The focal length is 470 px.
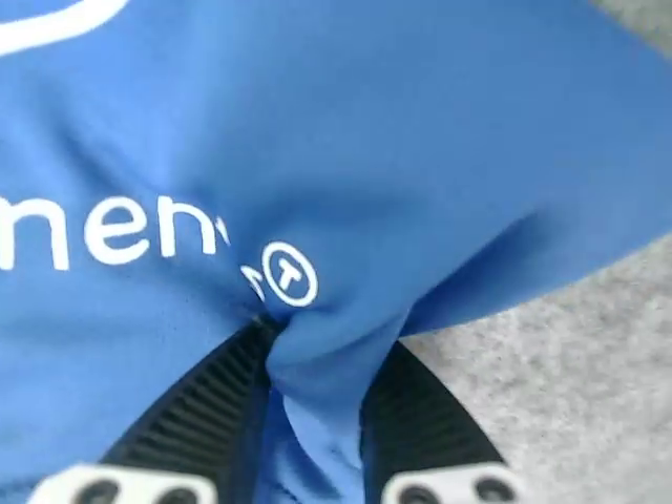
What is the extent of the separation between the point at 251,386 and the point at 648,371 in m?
0.119

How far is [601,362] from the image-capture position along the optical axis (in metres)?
0.140

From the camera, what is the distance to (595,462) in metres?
0.168

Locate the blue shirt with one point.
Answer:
(347, 158)

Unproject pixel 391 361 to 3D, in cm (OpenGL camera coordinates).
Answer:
(1.1, -2.6, -11.2)

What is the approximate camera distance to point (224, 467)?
0.265 feet

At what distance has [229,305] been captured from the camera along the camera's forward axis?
124 millimetres

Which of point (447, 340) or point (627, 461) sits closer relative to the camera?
point (447, 340)

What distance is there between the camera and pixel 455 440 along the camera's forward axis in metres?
0.087

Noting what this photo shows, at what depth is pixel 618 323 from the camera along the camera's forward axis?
0.432 feet

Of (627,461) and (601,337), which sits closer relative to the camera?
(601,337)

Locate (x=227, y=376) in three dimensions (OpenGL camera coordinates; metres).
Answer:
(-0.026, -0.027, -0.103)

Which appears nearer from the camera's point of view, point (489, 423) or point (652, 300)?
point (652, 300)

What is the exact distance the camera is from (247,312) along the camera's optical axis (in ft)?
0.413

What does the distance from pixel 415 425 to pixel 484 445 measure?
13mm

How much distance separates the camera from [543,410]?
0.495ft
